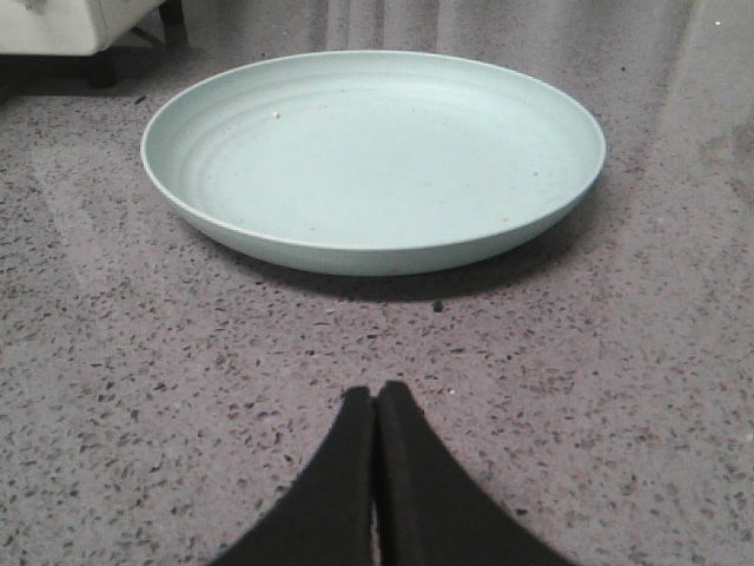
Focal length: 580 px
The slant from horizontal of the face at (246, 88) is 59°.
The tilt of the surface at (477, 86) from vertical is 40°.
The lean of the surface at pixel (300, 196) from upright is 89°.
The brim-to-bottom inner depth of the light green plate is 0.024 meters.
